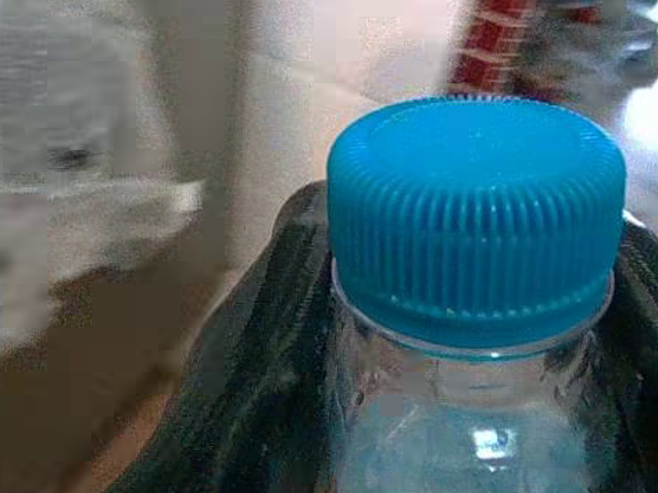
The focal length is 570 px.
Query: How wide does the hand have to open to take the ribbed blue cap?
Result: around 3.3 cm
